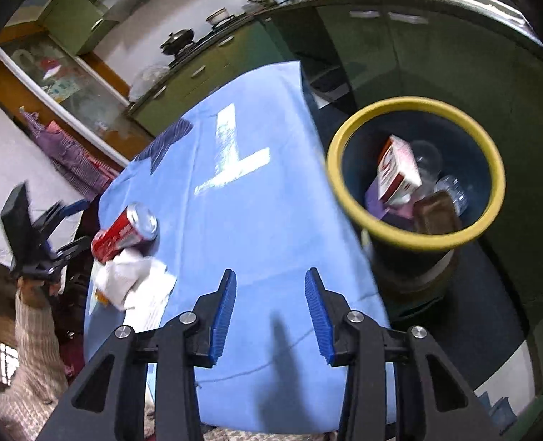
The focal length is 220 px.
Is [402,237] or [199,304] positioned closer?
[199,304]

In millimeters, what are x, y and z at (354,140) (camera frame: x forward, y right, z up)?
(283, 118, 114)

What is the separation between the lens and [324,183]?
200 mm

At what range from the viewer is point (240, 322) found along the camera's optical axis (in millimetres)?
172

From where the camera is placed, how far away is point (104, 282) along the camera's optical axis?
247 mm

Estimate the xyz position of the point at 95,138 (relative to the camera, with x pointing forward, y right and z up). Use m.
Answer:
(0.926, -1.042, 0.492)

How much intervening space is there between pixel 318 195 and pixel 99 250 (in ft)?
0.997

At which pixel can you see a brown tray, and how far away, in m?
(438, 213), 0.251 m

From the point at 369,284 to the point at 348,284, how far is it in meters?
0.029

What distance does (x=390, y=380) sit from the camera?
0.096 m

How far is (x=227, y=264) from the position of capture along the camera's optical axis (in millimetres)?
208

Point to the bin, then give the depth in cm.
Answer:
(345, 145), 27.5 cm

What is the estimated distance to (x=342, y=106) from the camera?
4.175ft

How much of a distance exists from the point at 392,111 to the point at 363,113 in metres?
0.050

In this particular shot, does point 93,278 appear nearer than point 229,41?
Yes

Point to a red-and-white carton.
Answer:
[398, 173]

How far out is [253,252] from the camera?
19.9 cm

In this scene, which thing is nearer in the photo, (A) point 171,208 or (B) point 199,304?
(B) point 199,304

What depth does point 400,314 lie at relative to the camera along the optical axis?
1.743 feet

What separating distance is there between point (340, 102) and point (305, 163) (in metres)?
1.390
